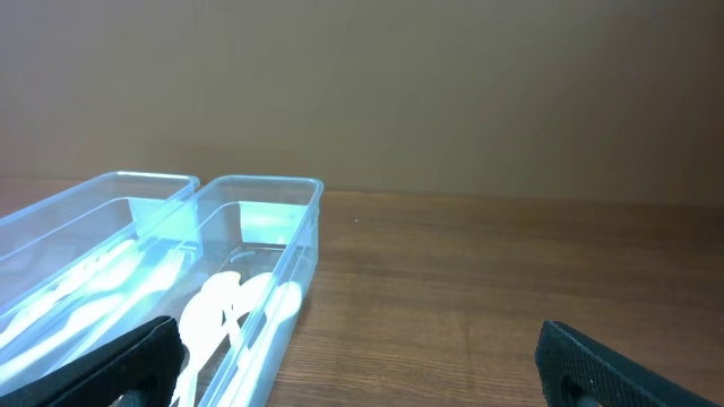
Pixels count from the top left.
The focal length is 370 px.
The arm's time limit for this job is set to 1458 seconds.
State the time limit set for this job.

1458 seconds

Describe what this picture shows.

A gripper's two dark fingers reach over a brown wooden tabletop, with clear plastic bins of white utensils on the left and a plain wall behind.

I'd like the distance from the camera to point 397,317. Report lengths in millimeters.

363

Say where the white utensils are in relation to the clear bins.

The white utensils are in the clear bins.

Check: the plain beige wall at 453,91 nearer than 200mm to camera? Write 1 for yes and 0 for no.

0

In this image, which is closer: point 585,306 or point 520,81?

point 585,306

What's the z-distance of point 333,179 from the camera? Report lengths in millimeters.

642

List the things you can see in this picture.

Two clear plastic bins, white plastic utensils, a brown wooden table, a plain wall and two dark gripper fingers.

